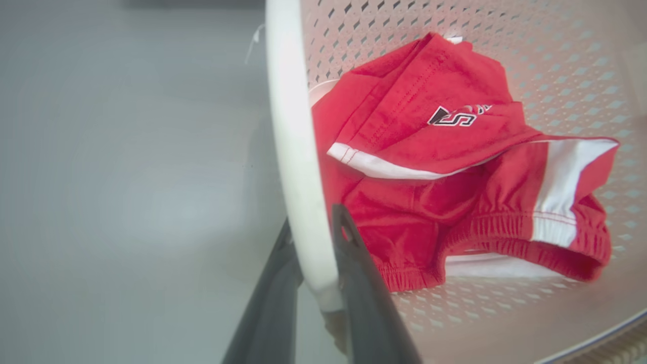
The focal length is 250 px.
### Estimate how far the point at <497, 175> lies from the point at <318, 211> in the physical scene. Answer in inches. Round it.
roughly 6 inches

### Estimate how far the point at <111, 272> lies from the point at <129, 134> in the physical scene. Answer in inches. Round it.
roughly 4 inches

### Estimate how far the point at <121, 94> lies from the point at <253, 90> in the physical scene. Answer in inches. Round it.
roughly 4 inches

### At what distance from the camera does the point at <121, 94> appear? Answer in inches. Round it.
roughly 8 inches

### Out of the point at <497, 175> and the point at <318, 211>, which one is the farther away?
the point at <497, 175>

